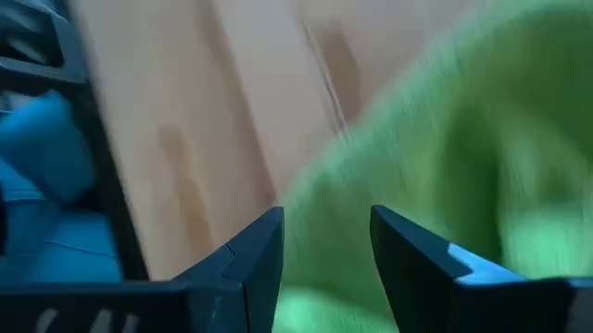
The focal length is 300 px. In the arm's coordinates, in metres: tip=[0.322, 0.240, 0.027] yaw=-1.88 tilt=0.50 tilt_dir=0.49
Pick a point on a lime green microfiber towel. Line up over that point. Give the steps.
Lime green microfiber towel: pixel (466, 151)
Going straight down, the gripper lands at: (346, 207)
Error right in the picture ~ 0.049 m
Error up in the picture ~ 0.025 m
Picture right, in the arm's axes = (cos(yaw), sin(yaw)) = (cos(-1.88), sin(-1.88)) = (-0.304, -0.953)
Picture up, in the arm's axes = (-sin(yaw), cos(yaw)) = (0.953, -0.304)
Move = error right * picture right + error up * picture up = 0.049 * (-0.304, -0.953) + 0.025 * (0.953, -0.304) = (0.009, -0.054) m
Target = tip + move = (0.322, 0.240) + (0.009, -0.054) = (0.331, 0.186) m
Length of the move = sqrt(0.009**2 + (-0.054)**2) = 0.055 m
Already lined up (within 0.02 m)? 0.055 >= 0.02, so no
